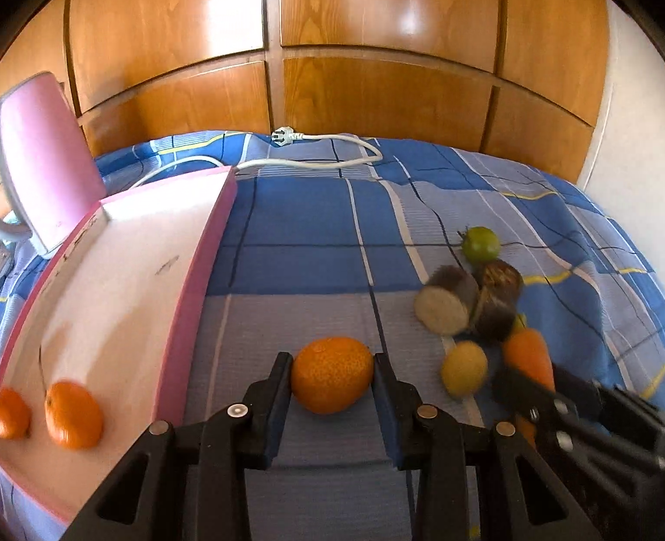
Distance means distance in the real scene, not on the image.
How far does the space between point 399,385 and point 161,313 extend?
0.483 ft

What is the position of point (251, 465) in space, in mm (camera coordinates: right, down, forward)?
(-23, 55, 59)

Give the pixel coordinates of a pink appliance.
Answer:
[42,169]

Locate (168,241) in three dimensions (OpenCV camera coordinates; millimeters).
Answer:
(-141, -27, 198)

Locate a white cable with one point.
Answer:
(307, 161)

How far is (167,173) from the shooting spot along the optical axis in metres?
0.316

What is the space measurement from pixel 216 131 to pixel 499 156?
52.9 cm

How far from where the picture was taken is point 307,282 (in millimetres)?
175

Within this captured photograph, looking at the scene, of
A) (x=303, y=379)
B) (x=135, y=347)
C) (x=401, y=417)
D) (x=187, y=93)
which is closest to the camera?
(x=401, y=417)

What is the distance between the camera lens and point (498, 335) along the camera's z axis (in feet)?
0.419

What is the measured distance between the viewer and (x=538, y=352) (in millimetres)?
105

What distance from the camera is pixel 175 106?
12.40 inches

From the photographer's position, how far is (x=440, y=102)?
363 mm

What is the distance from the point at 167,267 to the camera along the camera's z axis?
0.574 feet

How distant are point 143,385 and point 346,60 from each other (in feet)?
1.468

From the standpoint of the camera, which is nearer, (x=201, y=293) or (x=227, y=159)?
(x=201, y=293)

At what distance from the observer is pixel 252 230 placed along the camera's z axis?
0.704ft

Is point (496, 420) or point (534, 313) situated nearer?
point (496, 420)
